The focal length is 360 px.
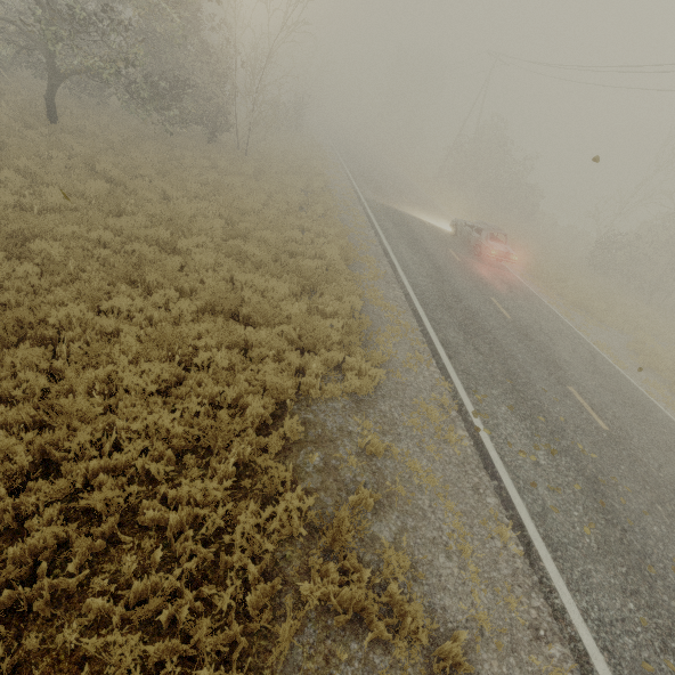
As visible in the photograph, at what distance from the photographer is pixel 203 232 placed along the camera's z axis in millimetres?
10657

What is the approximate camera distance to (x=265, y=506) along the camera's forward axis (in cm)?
504

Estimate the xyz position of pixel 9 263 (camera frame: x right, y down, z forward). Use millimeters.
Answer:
(-6411, -1435, 7035)

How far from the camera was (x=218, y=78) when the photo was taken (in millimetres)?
19339

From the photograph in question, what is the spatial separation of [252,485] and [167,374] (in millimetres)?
2259

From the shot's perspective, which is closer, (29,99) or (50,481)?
(50,481)

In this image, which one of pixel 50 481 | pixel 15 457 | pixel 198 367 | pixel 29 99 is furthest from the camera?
pixel 29 99

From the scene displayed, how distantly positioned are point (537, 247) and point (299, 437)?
2544 cm

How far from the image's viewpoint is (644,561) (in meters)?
5.83

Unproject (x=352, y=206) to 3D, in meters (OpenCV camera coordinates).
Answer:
(0.84, -7.19, 20.26)

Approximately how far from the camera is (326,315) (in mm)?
9389

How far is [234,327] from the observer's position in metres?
7.60

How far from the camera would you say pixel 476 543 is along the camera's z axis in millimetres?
5430

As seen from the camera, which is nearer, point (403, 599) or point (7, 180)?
point (403, 599)

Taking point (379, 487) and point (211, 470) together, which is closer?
point (211, 470)

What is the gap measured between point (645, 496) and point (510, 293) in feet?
31.3

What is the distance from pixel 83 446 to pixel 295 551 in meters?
3.07

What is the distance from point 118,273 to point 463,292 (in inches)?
433

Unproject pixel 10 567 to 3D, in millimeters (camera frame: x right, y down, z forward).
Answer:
(-3163, 2225, 3436)

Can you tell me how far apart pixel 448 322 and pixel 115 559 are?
968 centimetres

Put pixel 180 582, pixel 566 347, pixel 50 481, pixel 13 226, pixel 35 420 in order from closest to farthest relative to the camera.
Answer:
pixel 180 582 < pixel 50 481 < pixel 35 420 < pixel 13 226 < pixel 566 347

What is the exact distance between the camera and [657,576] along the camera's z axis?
5666 mm
